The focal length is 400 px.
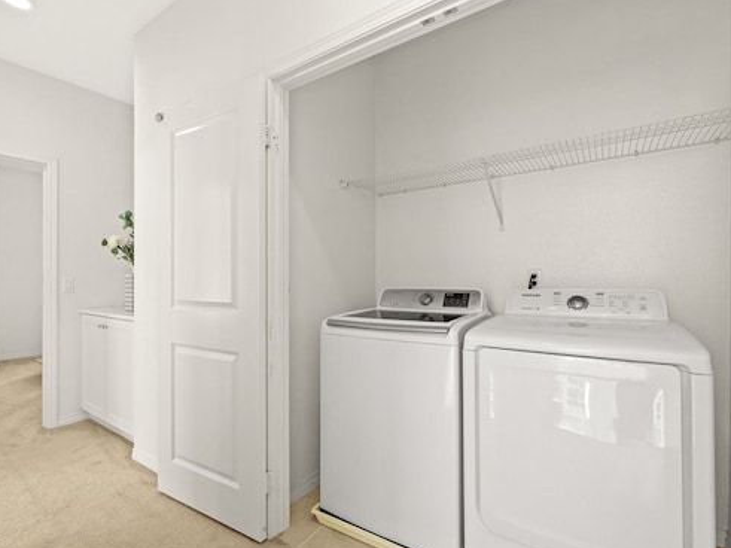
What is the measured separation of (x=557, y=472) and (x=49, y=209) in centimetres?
358

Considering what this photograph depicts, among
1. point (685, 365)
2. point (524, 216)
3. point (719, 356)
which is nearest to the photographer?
point (685, 365)

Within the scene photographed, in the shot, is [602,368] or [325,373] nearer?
[602,368]

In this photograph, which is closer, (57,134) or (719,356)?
(719,356)

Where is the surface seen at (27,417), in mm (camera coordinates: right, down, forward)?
(-2663, 1132, 3053)

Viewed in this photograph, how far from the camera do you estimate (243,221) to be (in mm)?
1763

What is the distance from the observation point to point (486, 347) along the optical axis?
1.48 meters

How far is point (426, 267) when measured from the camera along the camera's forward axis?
2.43m

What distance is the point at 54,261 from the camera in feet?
9.60

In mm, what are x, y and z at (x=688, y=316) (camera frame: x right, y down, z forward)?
(1363, 181, 1749)

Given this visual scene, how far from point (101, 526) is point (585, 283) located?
8.26 feet

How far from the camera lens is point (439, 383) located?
155 centimetres

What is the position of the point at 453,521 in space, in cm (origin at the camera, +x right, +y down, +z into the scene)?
(33, 94, 153)

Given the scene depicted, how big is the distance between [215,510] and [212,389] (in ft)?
1.85

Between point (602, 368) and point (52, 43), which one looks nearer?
point (602, 368)

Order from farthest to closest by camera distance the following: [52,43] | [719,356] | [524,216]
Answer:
[52,43], [524,216], [719,356]

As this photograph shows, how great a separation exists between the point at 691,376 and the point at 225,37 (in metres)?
2.28

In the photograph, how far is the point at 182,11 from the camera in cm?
217

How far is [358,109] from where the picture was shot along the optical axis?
2492mm

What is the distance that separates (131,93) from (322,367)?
3.01 m

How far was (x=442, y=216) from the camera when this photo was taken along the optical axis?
7.81ft

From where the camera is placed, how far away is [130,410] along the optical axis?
8.52ft

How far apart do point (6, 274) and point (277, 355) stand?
545 centimetres
